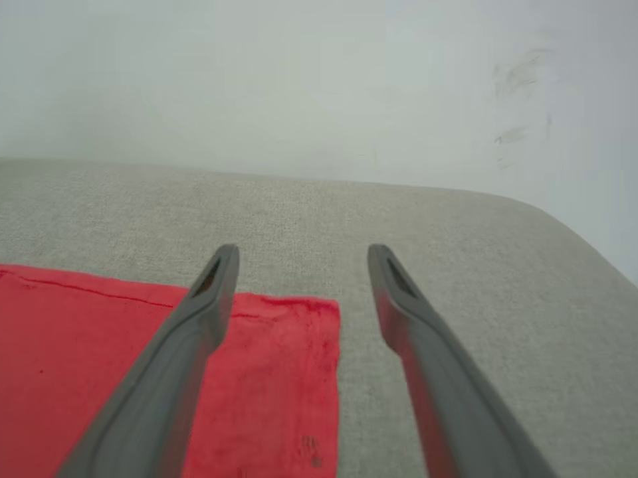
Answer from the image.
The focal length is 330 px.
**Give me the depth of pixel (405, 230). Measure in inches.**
11.4 in

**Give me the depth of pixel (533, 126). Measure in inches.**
20.1 in

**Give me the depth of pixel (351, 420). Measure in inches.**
6.0 in

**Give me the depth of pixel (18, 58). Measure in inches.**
17.5 in

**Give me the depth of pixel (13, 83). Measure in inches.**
18.2 in

